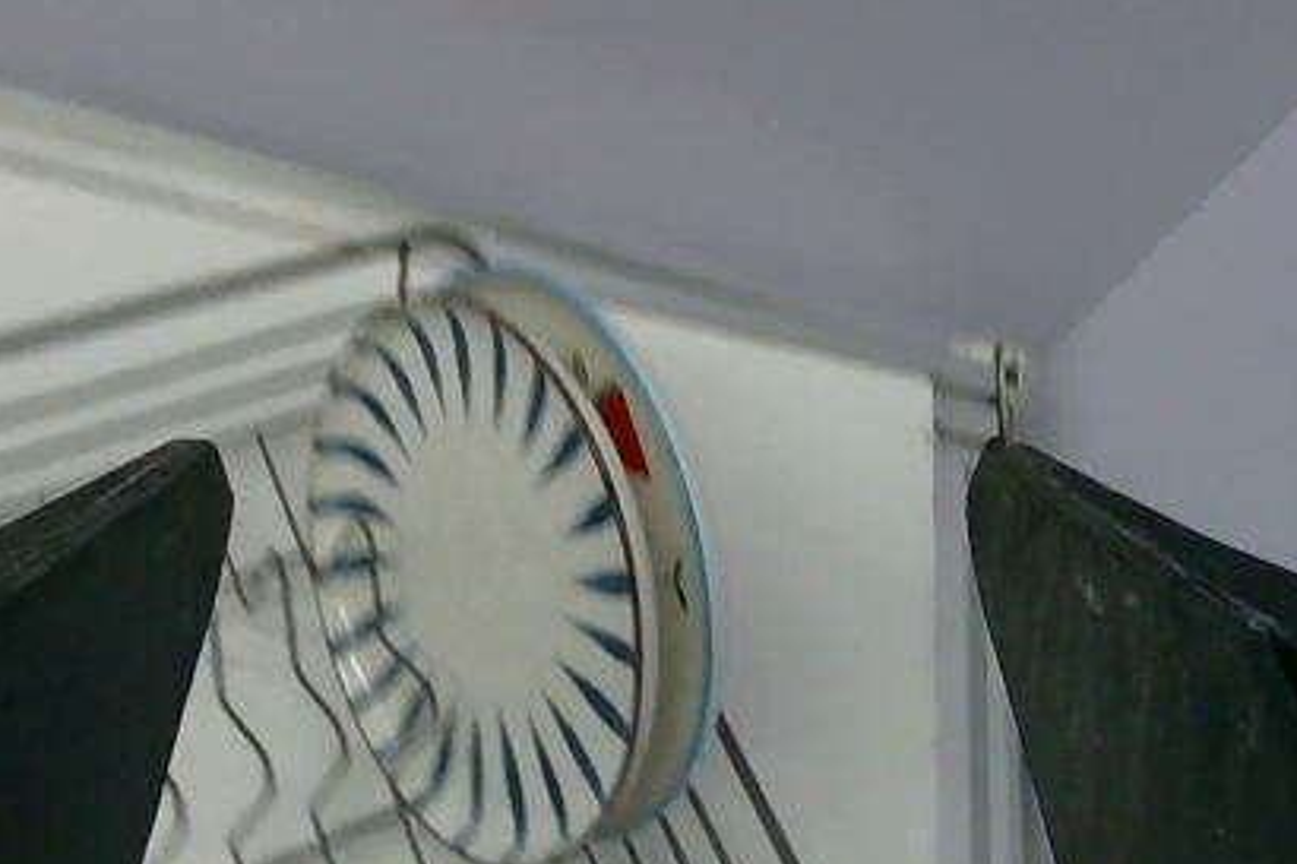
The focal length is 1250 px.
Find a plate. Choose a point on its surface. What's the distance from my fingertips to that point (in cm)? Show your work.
Where the fingertips would meet: at (590, 467), depth ≈ 14.9 cm
Plate: at (485, 590), depth ≈ 44.0 cm
Forward = object depth − fingertip depth = 44.0 − 14.9 = 29.1 cm
Right of the fingertips ≈ -3.7 cm
Down from the fingertips ≈ 8.4 cm
Distance = √(forward² + right² + down²) = √(29.1² + (-3.7)² + 8.4²) = 30.5 cm
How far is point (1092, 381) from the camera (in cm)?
64.0
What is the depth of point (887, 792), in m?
0.546
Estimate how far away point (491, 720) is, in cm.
43.9
